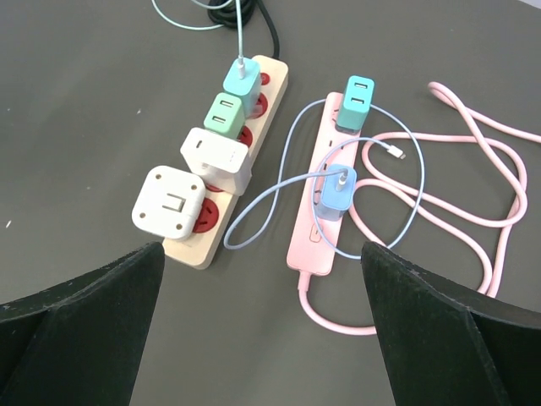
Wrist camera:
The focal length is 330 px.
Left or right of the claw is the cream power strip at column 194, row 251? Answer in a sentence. I'm going with left.
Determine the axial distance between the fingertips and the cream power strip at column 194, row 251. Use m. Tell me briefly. Still 0.091 m.
